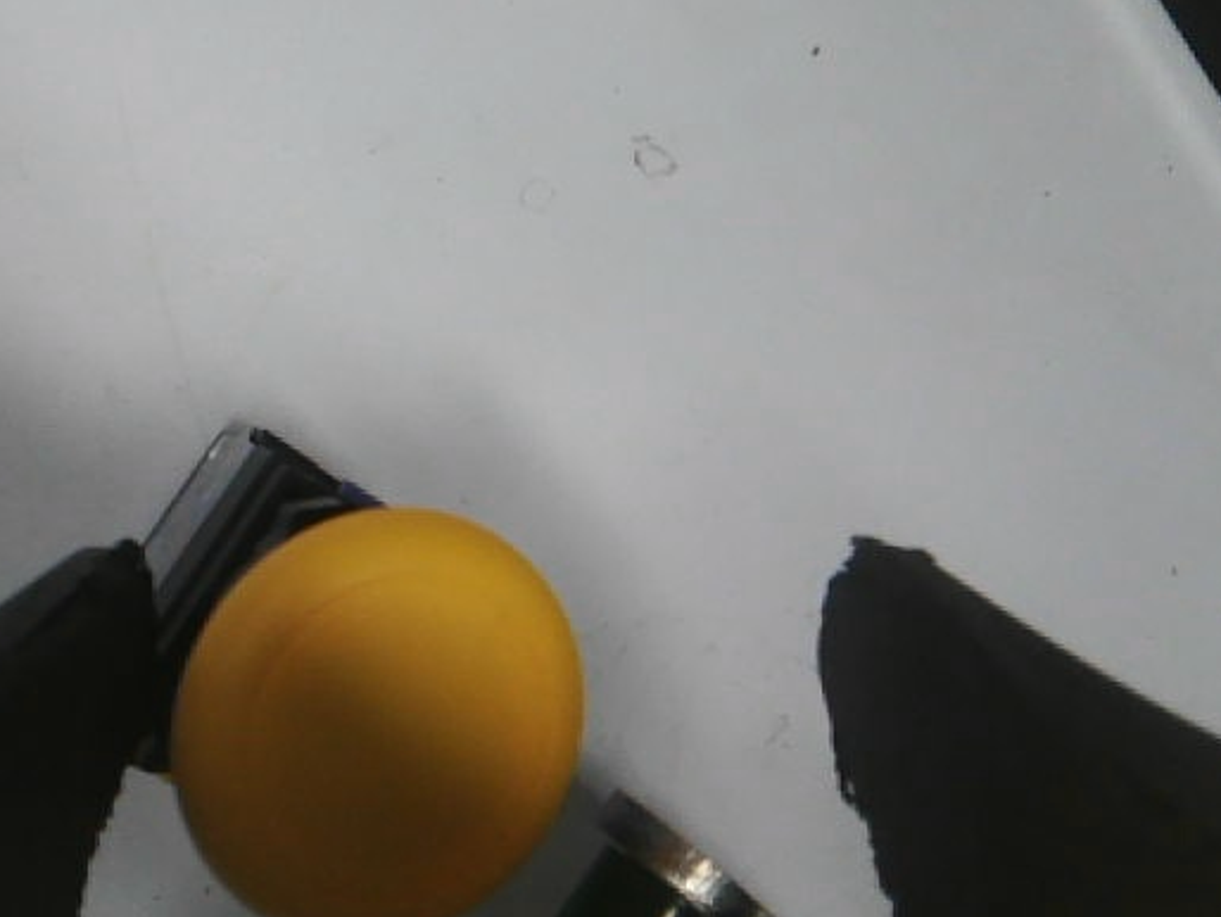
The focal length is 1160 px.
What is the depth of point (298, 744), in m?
0.102
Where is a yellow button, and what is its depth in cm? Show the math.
Location: (381, 716)
Endpoints: (201, 635), (554, 811)
Span in pixels = sqrt((554 - 201)^2 + (811 - 635)^2) = 394 px
Real span ≈ 3.7 cm
Distance from the camera = focal length * real span / span in pixels = 1160 * 3.7 / 394 = 10.9 cm
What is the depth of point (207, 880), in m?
0.173
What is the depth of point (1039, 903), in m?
0.082
